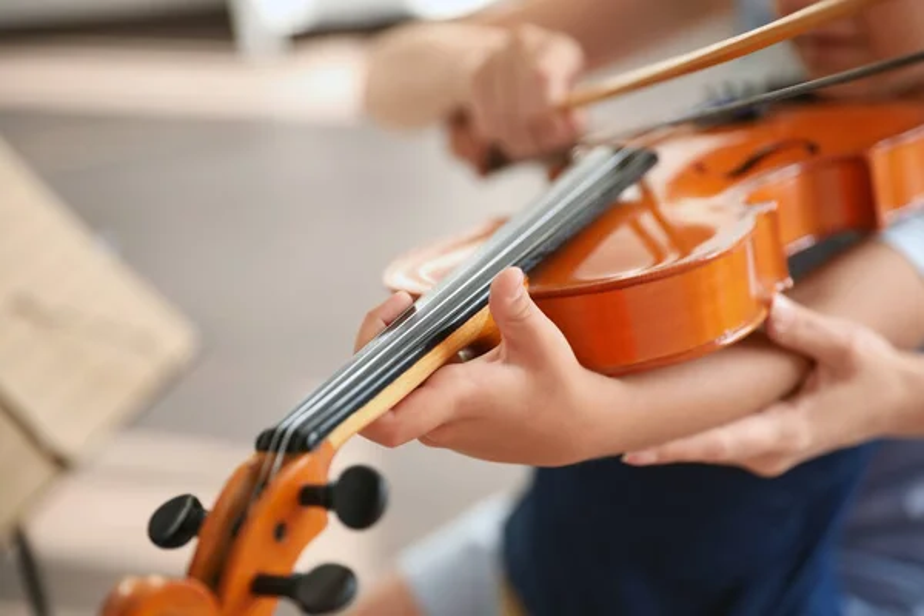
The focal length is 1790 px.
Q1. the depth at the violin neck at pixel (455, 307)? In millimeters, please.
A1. 715 mm.

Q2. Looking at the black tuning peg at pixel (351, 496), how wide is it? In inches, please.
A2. 0.9 in.

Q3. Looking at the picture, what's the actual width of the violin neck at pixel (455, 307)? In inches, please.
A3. 1.0 in.

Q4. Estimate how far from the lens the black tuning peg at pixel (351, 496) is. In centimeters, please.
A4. 64.4 cm.

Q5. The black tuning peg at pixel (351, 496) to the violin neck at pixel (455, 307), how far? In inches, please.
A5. 4.1 in.

